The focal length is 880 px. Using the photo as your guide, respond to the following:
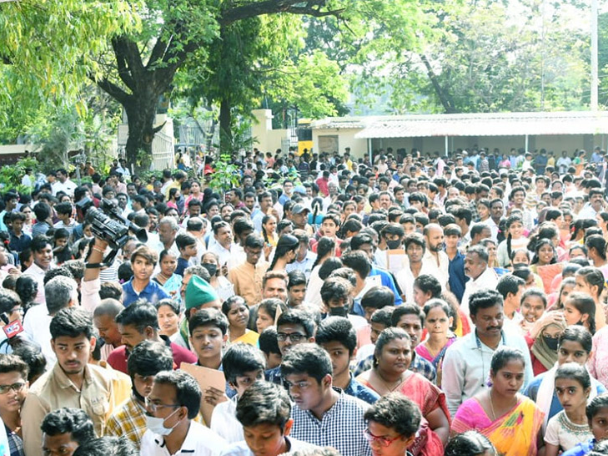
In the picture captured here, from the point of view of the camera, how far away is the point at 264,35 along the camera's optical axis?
2581 centimetres

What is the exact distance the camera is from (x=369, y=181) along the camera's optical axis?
19452mm

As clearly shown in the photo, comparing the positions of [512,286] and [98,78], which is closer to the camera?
[512,286]

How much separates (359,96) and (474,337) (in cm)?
3483

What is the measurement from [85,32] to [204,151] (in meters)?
25.3

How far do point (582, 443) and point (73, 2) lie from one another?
329 inches

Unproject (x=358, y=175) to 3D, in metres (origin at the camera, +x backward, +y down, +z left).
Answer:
(-19.59, -1.15, -1.20)

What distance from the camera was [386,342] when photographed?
4.58 metres

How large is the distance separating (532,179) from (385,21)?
9.22 metres

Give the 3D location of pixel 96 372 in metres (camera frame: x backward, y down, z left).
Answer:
(-4.52, 0.74, 1.07)

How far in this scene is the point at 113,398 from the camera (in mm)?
4533

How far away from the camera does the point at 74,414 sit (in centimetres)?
352

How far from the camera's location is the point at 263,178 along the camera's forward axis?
21.9 meters

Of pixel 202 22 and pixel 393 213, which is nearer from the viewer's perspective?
pixel 393 213

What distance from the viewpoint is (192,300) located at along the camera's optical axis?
6.28 m

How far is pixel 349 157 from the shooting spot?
1231 inches

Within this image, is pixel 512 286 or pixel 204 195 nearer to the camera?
pixel 512 286

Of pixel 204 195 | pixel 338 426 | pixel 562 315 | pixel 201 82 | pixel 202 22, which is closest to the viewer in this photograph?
pixel 338 426

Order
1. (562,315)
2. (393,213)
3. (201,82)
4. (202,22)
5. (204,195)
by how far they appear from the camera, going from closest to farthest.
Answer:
(562,315) < (393,213) < (204,195) < (202,22) < (201,82)

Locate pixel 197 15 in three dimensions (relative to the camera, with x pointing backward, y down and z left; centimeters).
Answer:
(-2128, -503, 254)

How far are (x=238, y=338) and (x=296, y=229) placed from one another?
4236 millimetres

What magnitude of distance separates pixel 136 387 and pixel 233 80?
72.5 feet

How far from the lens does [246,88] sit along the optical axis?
26093 millimetres
